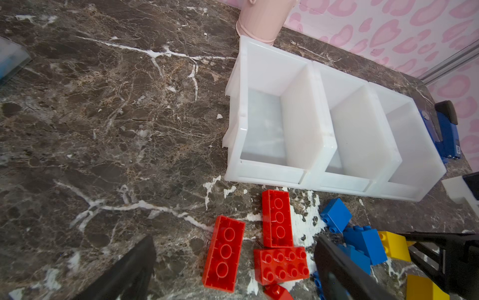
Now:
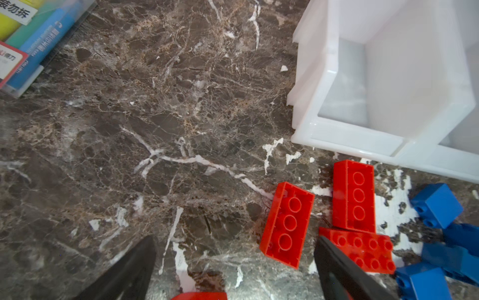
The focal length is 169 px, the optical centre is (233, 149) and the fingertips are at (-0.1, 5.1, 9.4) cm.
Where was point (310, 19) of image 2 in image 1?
[234, 80]
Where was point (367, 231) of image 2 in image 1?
[286, 246]
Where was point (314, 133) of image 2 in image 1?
[240, 172]
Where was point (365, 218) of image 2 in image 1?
[285, 236]
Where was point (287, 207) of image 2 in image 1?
[223, 237]
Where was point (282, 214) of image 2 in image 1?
[219, 245]
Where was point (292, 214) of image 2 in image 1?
[227, 243]
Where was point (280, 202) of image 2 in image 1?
[216, 234]
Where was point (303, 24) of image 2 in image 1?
[231, 82]
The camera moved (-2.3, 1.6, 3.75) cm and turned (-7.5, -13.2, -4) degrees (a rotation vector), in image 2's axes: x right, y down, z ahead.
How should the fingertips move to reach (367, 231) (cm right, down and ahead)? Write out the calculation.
Match in image 1: (286, 246)
Lens distortion: small
With the camera's turn undone = (286, 246) rotated by (7.5, 13.2, 4) degrees = (321, 231)
Disparity in x = 321 - 367 = -46 px
Pixels from centre = 321 - 233 = 88 px
Depth = (focal length * move right - pixels from centre * move ahead) / disparity = (169 * (-2.3) - 88 * 3.75) / (-46) = (-388.7 - 330) / (-46) = -718.7 / (-46) = 15.6 cm
Right of the camera ~ 12.4 cm
Down from the camera ~ 7.1 cm
Offset = (right, down, depth) - fingertips = (12.4, 7.1, 15.6) - (-0.1, 5.1, 9.4) = (12.5, 2.0, 6.2) cm
Would the fingertips close on that exact spot? no
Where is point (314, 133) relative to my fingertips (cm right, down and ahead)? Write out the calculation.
Match in image 1: (240, 172)
Lens distortion: small
With the camera's turn undone = (240, 172) rotated by (7.5, 13.2, 4) degrees = (279, 152)
Disparity in x = 279 - 314 = -35 px
Pixels from centre = 279 - 233 = 46 px
Depth = (focal length * move right - pixels from centre * move ahead) / disparity = (169 * (-2.3) - 46 * 3.75) / (-35) = (-388.7 - 172.5) / (-35) = -561.2 / (-35) = 16.0 cm
Right of the camera = (x - centre x) * depth / focal length = (314 - 233) * 16.0 / 169 = 7.7 cm
Down from the camera = (y - centre y) * depth / focal length = (133 - 149) * 16.0 / 169 = -1.5 cm
Offset = (right, down, depth) - fingertips = (7.7, -1.5, 16.0) - (-0.1, 5.1, 9.4) = (7.8, -6.6, 6.6) cm
Would the fingertips close on that exact spot? no
